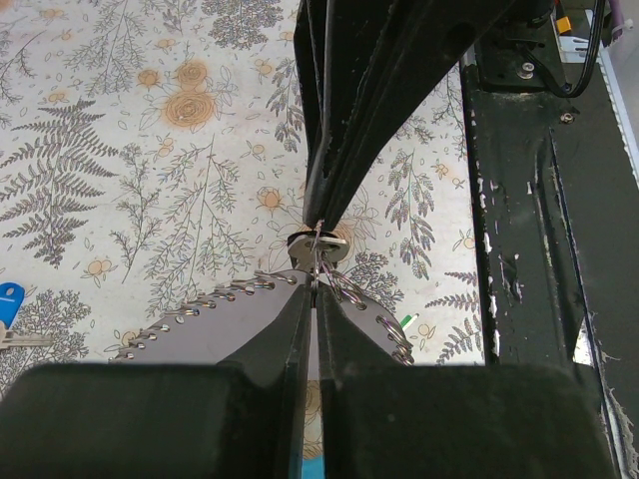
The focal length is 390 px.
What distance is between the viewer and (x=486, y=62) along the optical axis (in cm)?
33.6

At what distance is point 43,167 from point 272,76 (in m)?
0.203

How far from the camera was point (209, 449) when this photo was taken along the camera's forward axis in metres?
0.030

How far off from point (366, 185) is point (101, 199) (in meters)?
0.203

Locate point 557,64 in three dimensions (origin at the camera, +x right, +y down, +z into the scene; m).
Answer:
(0.205, -0.157, 0.333)

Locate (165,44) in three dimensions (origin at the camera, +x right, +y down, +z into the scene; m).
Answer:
(-0.148, -0.189, 0.363)

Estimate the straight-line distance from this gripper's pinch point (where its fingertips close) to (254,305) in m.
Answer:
0.026

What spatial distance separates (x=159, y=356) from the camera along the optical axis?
0.561 feet

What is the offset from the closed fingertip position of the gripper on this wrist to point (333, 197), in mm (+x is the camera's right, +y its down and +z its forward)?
(8, -35, -14)

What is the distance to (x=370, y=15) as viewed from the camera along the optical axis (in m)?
0.096

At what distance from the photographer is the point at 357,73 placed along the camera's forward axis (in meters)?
0.106

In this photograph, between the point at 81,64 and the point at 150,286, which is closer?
the point at 150,286

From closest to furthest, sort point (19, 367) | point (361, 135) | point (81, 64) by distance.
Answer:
point (361, 135) < point (19, 367) < point (81, 64)

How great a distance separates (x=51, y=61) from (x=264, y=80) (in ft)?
0.661

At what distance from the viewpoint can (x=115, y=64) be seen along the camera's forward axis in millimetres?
353

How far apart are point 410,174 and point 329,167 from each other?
0.614 feet

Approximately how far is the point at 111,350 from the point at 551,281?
0.969 ft

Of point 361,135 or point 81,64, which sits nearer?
point 361,135

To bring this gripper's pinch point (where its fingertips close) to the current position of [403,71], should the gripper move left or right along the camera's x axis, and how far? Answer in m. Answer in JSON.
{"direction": "right", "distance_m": 0.026}

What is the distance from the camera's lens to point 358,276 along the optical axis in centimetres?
26.6

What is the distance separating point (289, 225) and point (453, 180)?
0.130 metres

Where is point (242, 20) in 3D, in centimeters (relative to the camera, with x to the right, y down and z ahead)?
(-7.8, -21.9, 37.5)

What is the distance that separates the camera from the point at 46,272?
0.887 ft

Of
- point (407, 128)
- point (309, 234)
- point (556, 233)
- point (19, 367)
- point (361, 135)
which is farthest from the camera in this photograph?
point (407, 128)

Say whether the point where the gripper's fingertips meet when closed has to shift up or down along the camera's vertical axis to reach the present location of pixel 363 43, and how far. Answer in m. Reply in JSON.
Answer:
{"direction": "up", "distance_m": 0.071}

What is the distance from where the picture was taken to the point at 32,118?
328 mm

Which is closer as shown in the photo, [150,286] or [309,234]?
[309,234]
